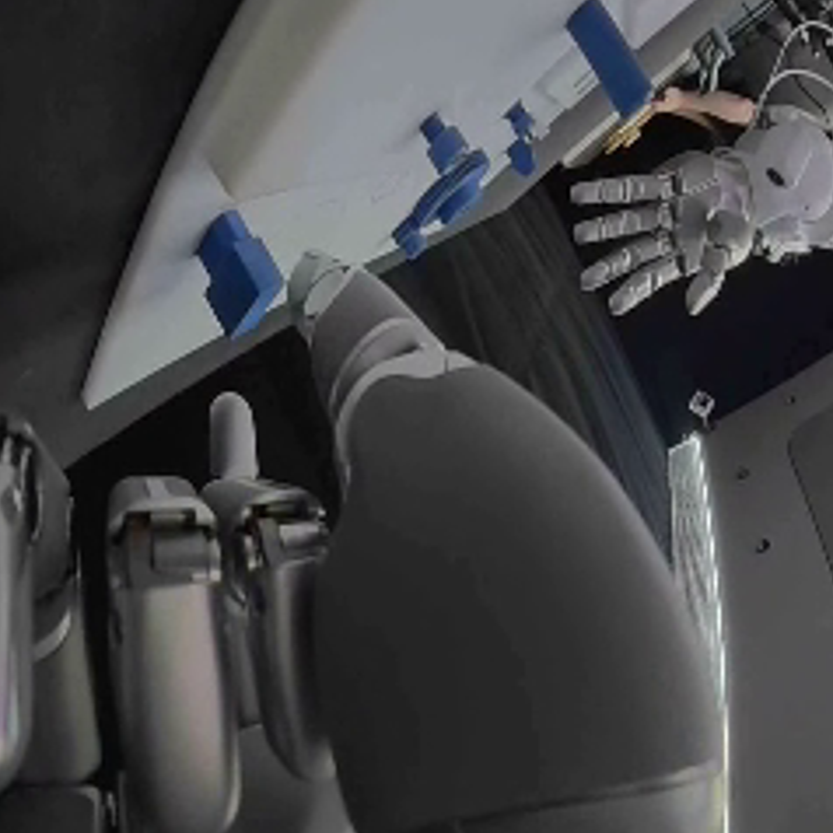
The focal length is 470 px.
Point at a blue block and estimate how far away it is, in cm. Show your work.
Location: (246, 278)
Edges: (210, 284), (267, 256)
Span in pixels = √((267 - 210)² + (284 - 256)²) = 64 px
Physical span ≈ 1.8 cm
Depth = focal length × physical span / span in pixels = 470 × 1.8 / 64 = 13.2 cm
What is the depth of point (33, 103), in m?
0.062
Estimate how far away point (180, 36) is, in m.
0.074
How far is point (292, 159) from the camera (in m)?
0.102
